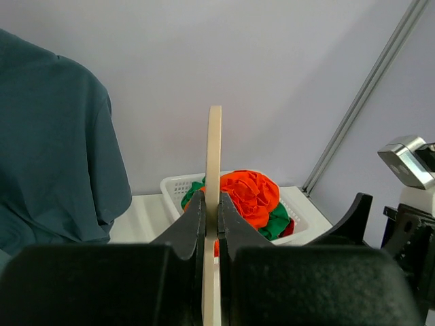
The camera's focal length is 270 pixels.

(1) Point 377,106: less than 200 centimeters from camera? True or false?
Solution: true
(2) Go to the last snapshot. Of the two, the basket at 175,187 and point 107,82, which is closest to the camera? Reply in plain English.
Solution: That's point 107,82.
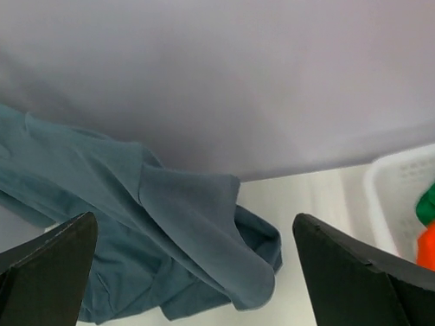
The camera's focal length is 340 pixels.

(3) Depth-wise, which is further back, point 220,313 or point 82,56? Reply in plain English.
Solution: That's point 220,313.
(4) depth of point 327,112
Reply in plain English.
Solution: The camera is 42.5 centimeters from point 327,112.
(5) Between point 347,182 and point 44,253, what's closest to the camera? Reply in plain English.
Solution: It looks like point 44,253 is nearer.
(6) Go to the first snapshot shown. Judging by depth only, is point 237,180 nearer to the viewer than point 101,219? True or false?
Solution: false
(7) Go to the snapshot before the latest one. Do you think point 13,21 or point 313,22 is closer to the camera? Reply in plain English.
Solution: Point 13,21 sits closer.
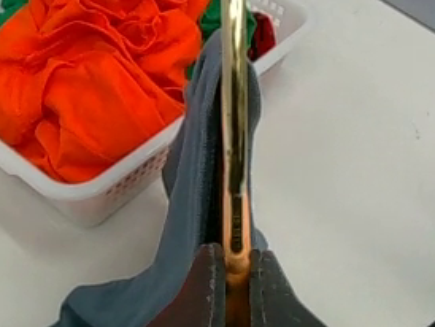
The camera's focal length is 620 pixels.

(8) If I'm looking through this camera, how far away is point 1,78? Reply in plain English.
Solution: Maybe 54.7 centimeters.
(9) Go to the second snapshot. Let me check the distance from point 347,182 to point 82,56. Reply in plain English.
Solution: roughly 40.1 centimeters
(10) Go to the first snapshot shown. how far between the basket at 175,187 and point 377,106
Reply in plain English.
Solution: Approximately 67.5 centimeters.
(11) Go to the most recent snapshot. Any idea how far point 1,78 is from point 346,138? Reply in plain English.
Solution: Roughly 35.2 centimeters.
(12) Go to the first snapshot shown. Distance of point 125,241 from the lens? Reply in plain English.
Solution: Approximately 60.6 centimeters.
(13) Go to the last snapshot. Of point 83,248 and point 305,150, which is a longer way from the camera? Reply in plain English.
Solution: Point 305,150.
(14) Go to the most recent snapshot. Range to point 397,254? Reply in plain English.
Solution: 57.3 centimeters or so.
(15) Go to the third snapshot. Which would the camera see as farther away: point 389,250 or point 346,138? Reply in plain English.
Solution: I think point 346,138.
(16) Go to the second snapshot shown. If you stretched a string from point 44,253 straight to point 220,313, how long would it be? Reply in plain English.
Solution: About 42.9 centimeters apart.
